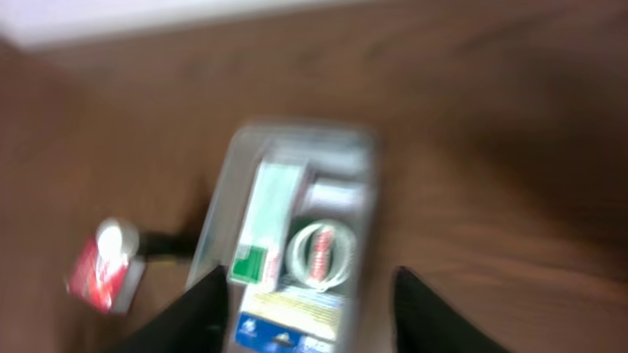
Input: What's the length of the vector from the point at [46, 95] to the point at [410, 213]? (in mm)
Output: Estimated: 713 mm.
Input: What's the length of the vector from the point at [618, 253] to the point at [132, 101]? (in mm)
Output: Estimated: 633 mm.
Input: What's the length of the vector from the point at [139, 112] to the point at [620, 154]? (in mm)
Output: Estimated: 599 mm.
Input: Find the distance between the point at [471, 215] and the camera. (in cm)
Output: 30.1 cm, roughly.
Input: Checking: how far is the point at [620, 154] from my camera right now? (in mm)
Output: The camera is 276 mm from the point at [620, 154].
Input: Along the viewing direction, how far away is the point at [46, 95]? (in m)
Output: It's roughly 0.617 m from the lens.
